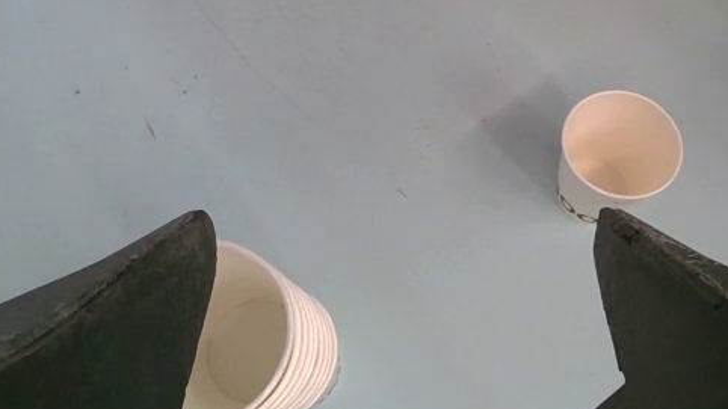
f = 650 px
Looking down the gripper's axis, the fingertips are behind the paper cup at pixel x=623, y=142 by twenty-six centimetres.
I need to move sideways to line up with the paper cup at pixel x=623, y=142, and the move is eighteen centimetres right.
